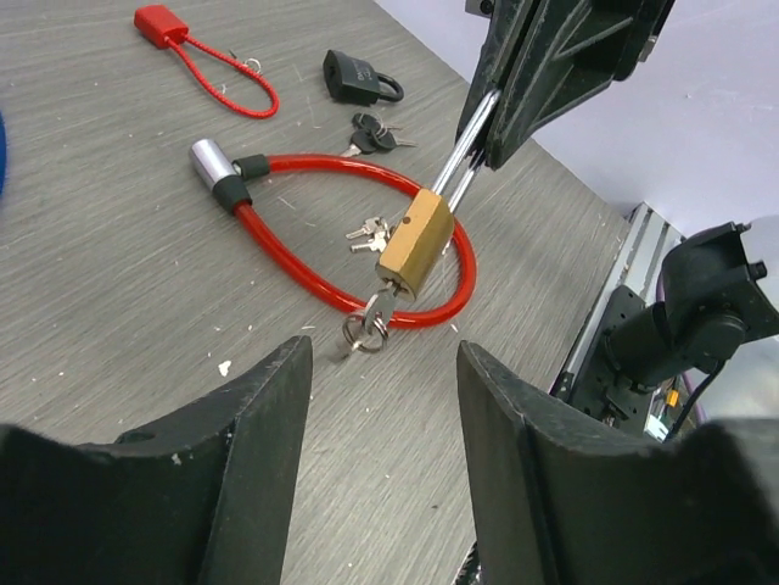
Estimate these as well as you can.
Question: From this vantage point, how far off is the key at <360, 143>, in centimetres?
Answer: roughly 46.4 centimetres

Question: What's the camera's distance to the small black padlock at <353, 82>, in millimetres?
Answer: roughly 480 millimetres

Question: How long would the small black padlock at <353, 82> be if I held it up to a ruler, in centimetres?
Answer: roughly 8.7 centimetres

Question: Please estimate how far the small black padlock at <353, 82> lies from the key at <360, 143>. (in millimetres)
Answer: roughly 70 millimetres

